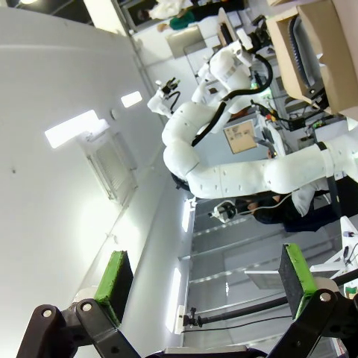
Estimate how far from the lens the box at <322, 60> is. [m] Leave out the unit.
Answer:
0.46
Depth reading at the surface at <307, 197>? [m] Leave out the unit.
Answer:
2.69
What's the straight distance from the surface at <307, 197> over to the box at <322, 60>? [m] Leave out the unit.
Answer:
2.52
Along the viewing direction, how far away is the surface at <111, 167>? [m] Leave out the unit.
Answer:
3.10
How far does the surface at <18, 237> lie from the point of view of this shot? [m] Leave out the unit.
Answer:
1.68
